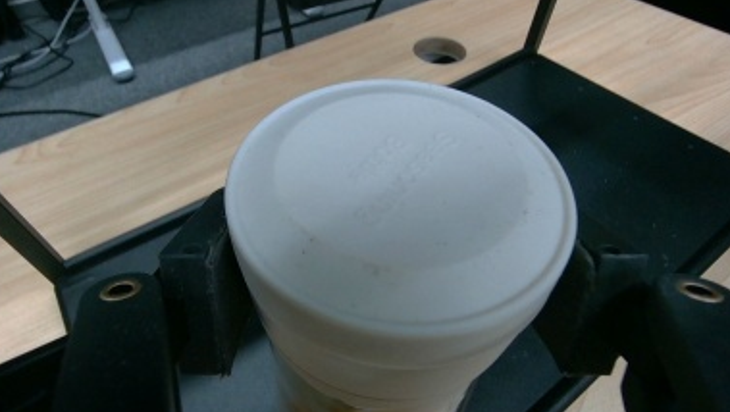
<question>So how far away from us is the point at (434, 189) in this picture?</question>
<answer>0.06 metres</answer>
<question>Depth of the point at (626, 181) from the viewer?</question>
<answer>0.27 metres</answer>
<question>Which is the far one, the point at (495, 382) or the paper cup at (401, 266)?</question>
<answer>the point at (495, 382)</answer>
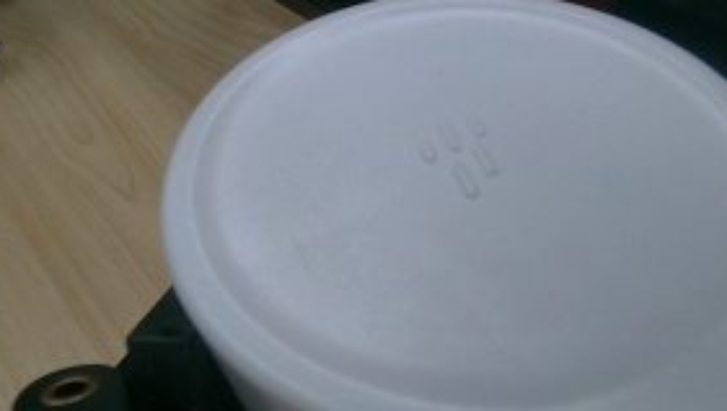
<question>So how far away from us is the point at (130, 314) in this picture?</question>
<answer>0.20 metres</answer>
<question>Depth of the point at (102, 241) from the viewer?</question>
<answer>0.23 metres</answer>
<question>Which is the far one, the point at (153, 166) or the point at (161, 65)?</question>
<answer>the point at (161, 65)</answer>
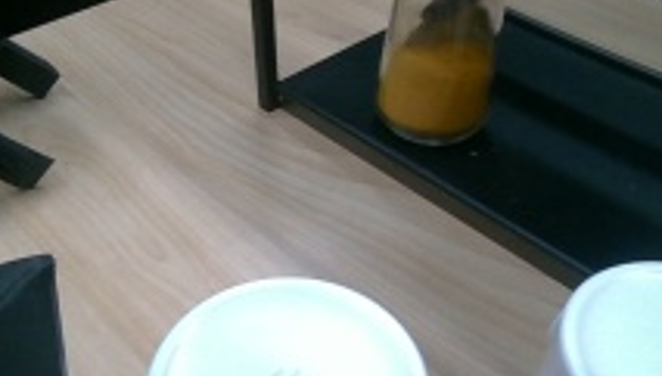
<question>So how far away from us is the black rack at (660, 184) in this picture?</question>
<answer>0.37 metres</answer>
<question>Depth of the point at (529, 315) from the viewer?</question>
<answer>0.32 metres</answer>
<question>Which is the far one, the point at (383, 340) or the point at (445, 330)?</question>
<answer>the point at (445, 330)</answer>
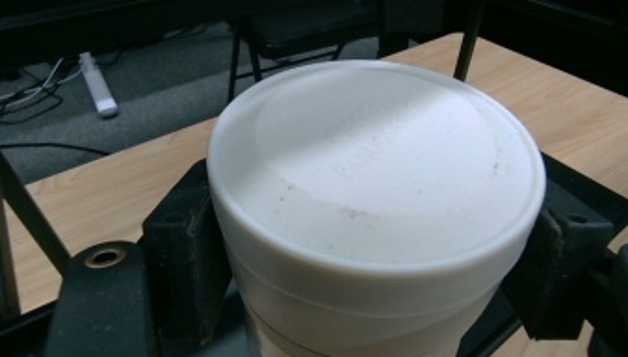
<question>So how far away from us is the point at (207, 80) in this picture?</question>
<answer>1.78 metres</answer>
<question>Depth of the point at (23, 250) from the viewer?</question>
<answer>0.31 metres</answer>
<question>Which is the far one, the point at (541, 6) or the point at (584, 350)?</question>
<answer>the point at (541, 6)</answer>
